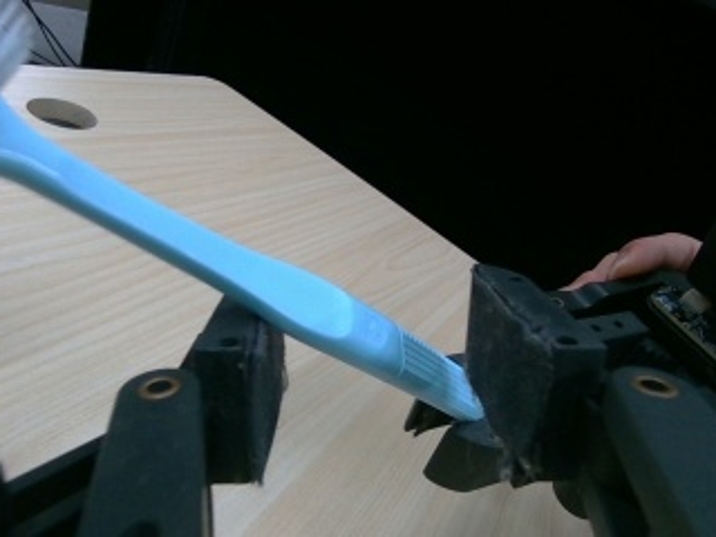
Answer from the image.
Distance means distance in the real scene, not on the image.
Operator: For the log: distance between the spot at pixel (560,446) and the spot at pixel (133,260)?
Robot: About 26.6 centimeters, straight-line.
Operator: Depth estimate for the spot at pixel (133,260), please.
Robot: 28.2 centimeters or so.
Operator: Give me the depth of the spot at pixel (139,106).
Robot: 45.1 centimeters or so.
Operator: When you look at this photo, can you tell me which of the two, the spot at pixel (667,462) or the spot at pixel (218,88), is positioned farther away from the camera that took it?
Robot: The spot at pixel (218,88) is the farther one.
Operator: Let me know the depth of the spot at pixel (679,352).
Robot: 16.3 centimeters from the camera.
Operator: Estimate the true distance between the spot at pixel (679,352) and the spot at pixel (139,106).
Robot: Close to 46.2 centimeters.
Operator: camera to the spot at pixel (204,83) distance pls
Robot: I'd estimate 57.3 centimeters.
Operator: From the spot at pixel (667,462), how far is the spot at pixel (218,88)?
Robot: That's roughly 61.2 centimeters.
